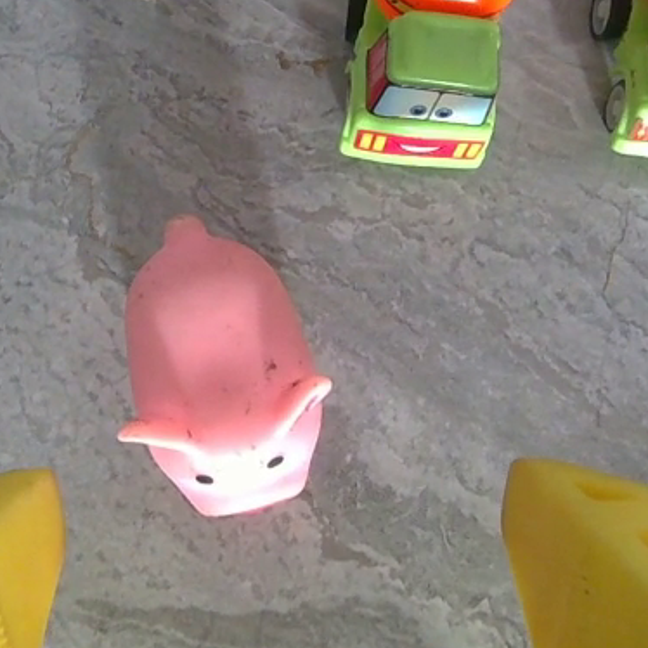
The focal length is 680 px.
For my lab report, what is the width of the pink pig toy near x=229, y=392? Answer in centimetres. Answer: 3.2 cm
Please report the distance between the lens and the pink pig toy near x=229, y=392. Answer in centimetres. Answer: 10.5 cm
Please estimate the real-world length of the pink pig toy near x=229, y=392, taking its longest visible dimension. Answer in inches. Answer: 1.8 in
